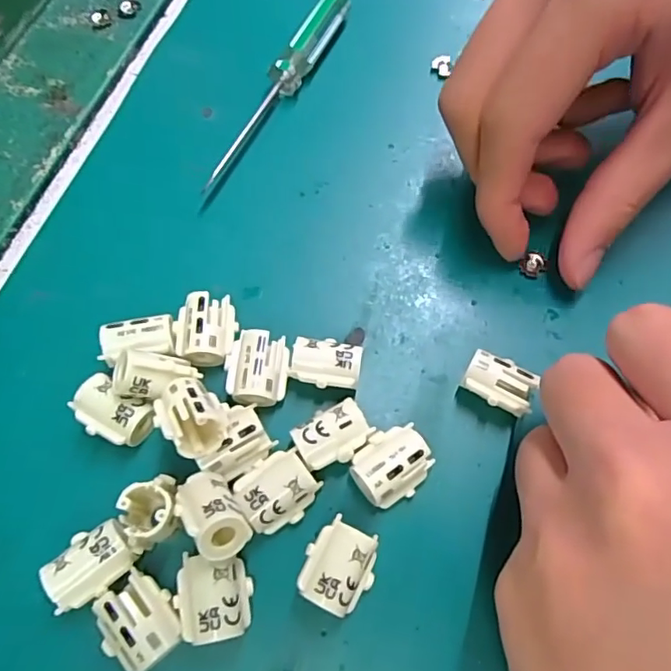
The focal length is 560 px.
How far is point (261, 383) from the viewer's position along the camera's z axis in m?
0.172

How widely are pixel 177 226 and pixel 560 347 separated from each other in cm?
14.4

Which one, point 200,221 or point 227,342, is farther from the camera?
point 200,221

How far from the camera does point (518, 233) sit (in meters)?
0.194

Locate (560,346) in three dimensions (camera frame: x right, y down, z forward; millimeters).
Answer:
(77, 4, 192)

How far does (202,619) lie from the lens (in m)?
0.144

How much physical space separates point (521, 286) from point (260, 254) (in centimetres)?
9.5

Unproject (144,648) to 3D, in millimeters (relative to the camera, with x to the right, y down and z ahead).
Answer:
(-48, 78, 141)

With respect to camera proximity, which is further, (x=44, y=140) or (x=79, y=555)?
(x=44, y=140)

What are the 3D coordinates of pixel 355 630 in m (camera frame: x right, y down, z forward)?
(0.006, 0.082, 0.156)

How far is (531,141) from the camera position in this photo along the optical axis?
16.8cm

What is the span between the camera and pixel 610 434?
0.118 metres

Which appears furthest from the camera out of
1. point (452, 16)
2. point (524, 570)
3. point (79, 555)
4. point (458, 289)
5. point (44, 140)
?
point (452, 16)

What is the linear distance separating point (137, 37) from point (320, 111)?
0.296ft

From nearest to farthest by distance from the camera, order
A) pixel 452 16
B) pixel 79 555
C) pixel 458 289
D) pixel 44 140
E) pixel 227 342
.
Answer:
pixel 79 555, pixel 227 342, pixel 458 289, pixel 44 140, pixel 452 16

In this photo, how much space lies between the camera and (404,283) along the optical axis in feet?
0.663

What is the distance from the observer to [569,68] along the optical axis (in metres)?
0.153

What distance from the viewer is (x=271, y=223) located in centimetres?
21.2

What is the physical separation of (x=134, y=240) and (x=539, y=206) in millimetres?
148

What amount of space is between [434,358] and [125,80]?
0.577ft

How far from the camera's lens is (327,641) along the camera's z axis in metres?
0.155

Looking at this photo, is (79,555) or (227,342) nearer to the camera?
(79,555)

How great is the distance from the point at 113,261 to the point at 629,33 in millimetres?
175
